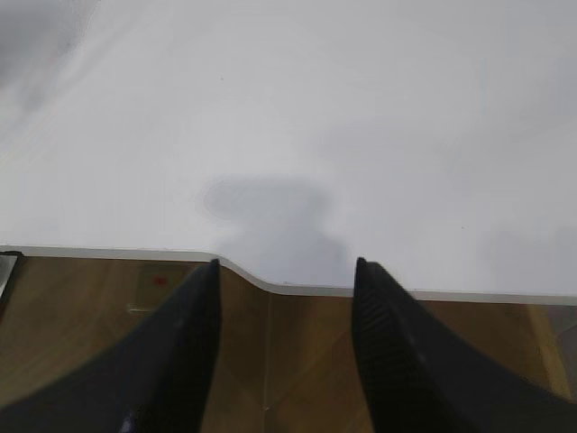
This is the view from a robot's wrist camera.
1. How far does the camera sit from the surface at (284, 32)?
around 48.4 cm
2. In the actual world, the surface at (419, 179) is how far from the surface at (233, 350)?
around 85.6 cm
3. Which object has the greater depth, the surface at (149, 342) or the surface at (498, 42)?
the surface at (498, 42)
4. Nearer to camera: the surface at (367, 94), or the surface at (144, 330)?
the surface at (144, 330)
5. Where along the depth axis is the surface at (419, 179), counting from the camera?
around 38.0 cm
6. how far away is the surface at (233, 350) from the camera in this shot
around 110.0 cm
